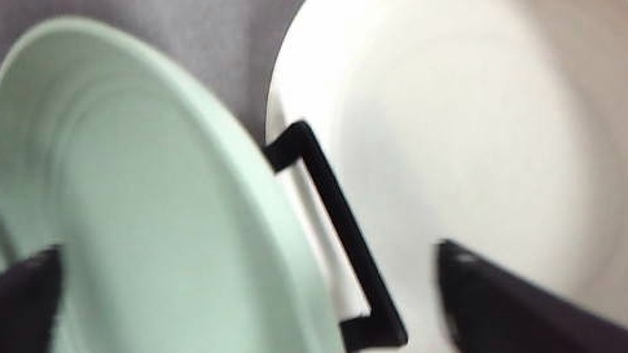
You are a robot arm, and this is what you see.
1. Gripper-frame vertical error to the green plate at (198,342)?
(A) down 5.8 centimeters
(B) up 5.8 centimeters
A
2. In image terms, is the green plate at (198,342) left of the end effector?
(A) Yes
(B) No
A
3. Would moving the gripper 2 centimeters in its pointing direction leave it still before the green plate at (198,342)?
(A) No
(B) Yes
B
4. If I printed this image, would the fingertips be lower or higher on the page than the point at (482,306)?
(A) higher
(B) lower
A
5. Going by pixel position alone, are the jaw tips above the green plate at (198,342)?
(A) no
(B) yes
B
